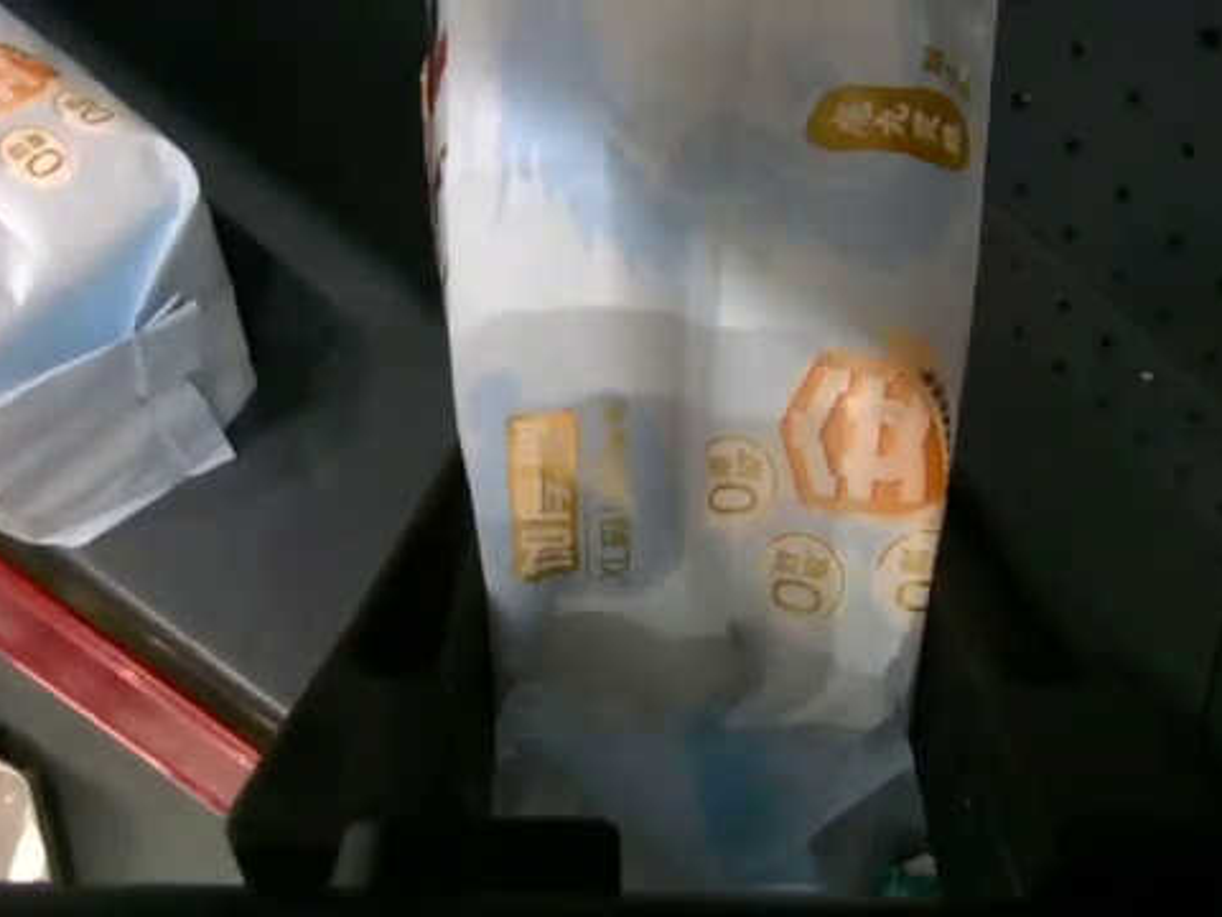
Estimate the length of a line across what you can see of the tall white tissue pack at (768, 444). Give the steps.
Physical size ≈ 5.3 cm
Opposite edges: (464, 444), (950, 444)
Apparent size = 950 − 464 = 486 px
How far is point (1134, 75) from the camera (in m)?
0.263
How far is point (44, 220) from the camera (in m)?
0.143
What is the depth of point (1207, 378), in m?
0.318
